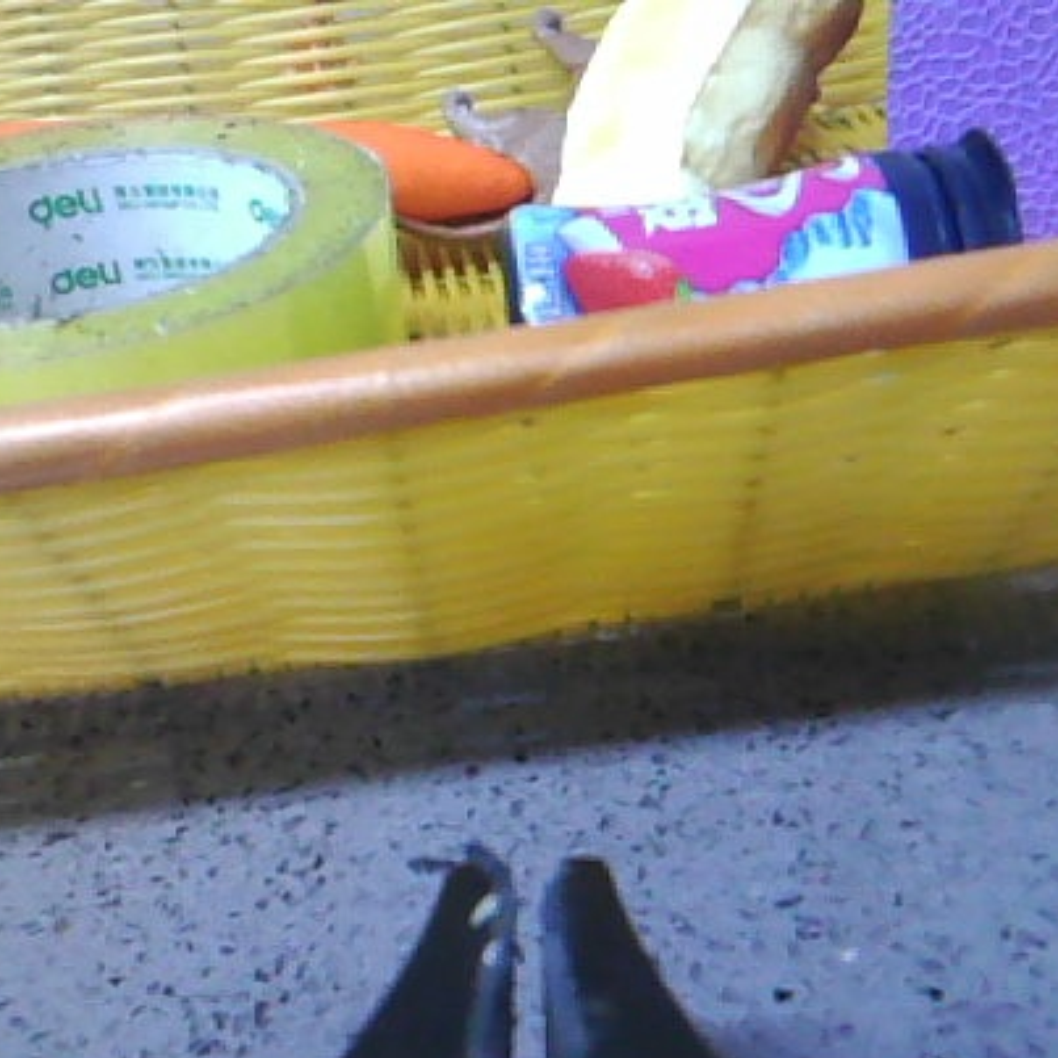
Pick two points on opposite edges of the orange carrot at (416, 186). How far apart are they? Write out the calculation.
Physical span ≈ 2.0 cm
Edges: (409, 216), (430, 132)
Span in the image = √((430 - 409)² + (216 - 132)²) = 87 px
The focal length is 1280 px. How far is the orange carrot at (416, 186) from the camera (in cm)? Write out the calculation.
Depth = focal length · physical span / span in the image = 1280 · 2.0 / 87 = 29.4 cm
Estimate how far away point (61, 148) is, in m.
0.255
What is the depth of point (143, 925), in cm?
17.2
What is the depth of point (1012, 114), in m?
0.262
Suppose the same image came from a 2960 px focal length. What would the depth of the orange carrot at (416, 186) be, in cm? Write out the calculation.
Depth = focal length · physical span / span in the image = 2960 · 2.0 / 87 = 68.0 cm
